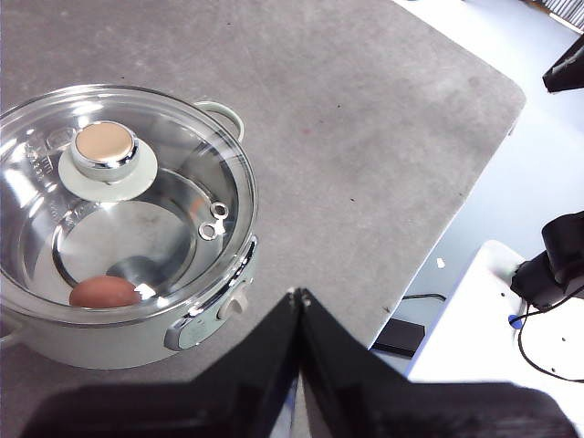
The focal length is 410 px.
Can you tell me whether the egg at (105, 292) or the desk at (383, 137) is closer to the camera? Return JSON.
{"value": "egg"}
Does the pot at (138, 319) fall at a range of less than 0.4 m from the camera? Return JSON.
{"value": true}
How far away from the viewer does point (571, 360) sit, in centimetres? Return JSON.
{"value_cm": 52.1}
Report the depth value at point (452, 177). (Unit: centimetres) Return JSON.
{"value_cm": 66.9}
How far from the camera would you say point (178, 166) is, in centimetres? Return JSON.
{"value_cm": 43.2}
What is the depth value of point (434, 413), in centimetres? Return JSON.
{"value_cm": 5.2}
